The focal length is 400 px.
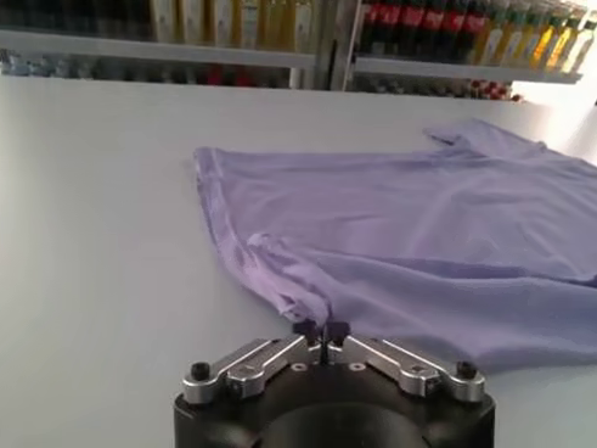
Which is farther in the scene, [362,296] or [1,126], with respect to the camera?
[1,126]

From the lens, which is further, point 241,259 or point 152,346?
point 241,259

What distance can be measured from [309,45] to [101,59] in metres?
0.626

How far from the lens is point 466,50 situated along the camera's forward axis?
1266 millimetres

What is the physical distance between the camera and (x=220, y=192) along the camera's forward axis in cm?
38.2

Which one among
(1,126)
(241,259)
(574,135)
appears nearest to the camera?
(241,259)

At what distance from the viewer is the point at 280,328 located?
0.889 ft

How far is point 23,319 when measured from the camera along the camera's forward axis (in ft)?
0.812

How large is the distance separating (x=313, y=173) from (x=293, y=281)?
7.77 inches

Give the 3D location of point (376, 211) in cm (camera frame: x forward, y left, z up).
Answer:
(39.7, -7.6, 1.2)

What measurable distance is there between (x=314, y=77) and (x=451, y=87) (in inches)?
26.02

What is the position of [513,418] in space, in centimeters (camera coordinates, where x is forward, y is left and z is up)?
(24.0, -13.1, -11.8)

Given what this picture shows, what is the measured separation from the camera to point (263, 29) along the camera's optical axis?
1.089 meters

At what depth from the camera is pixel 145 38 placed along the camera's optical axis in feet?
3.356

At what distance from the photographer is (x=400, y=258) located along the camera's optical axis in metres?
0.343

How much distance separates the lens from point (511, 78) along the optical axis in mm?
1336

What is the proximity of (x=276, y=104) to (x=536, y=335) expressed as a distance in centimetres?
45.3

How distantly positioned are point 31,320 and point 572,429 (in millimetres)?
340

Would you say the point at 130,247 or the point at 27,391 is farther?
the point at 130,247

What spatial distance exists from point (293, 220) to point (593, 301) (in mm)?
246

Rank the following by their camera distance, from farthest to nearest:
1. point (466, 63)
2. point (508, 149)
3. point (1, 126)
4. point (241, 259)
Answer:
point (466, 63) > point (508, 149) > point (1, 126) > point (241, 259)

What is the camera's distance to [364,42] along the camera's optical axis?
46.07 inches

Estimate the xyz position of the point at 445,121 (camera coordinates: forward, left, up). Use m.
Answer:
(0.644, -0.235, 0.164)
